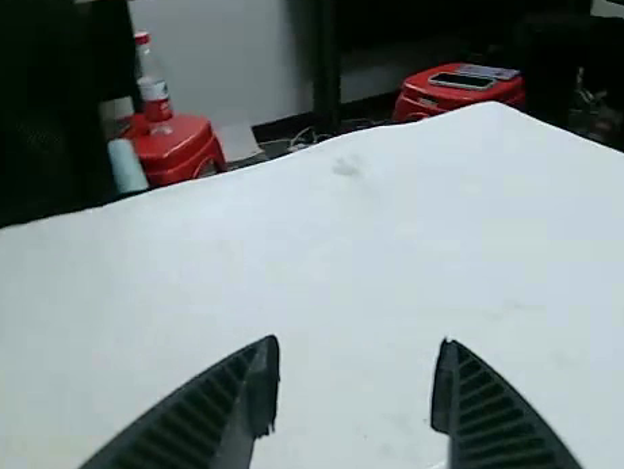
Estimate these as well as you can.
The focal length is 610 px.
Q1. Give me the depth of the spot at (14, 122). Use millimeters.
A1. 562

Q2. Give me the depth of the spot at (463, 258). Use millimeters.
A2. 363

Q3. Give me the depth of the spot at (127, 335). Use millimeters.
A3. 328

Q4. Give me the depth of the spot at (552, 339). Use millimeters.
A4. 303

